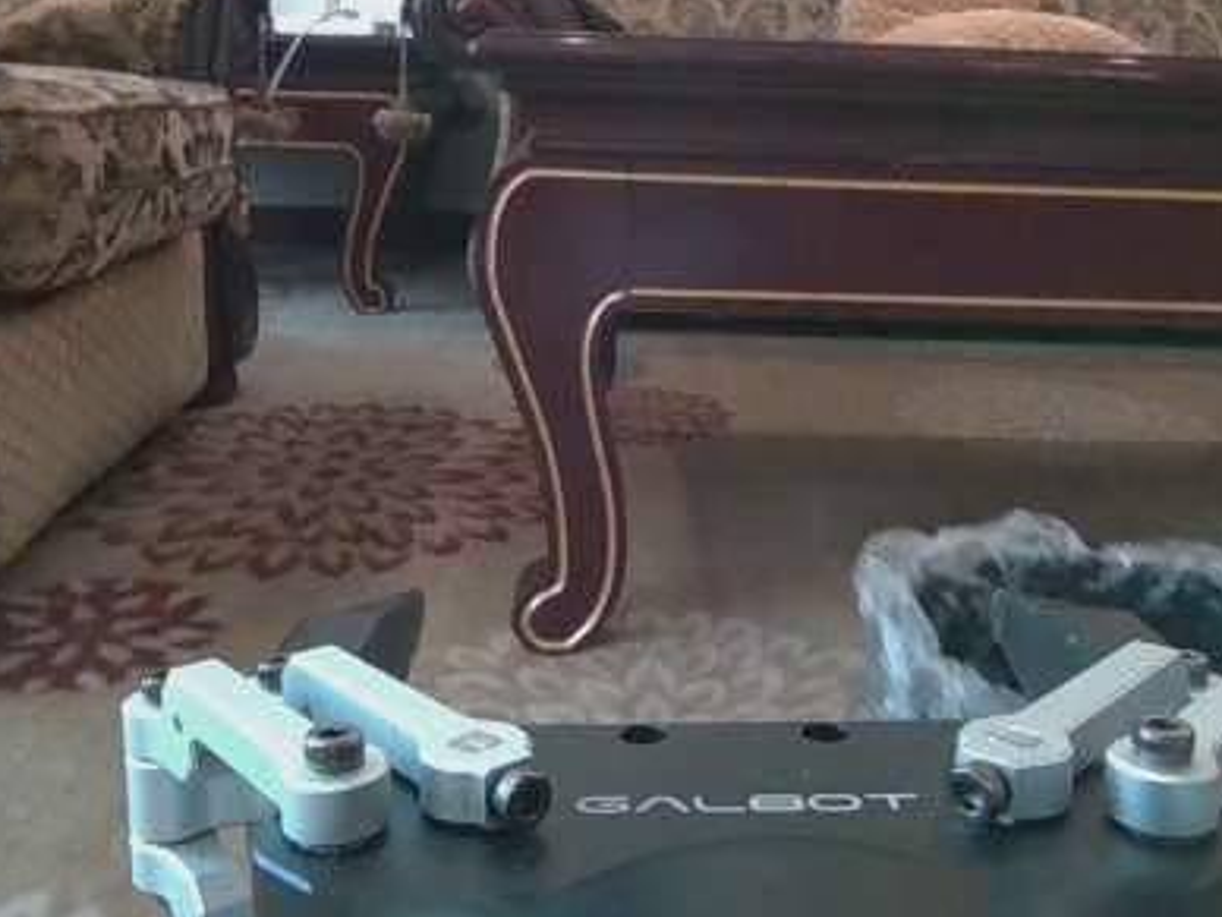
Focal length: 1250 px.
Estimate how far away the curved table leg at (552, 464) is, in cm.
106.6
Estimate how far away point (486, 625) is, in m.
1.112
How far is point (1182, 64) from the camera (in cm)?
94.1
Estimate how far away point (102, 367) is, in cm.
127.8
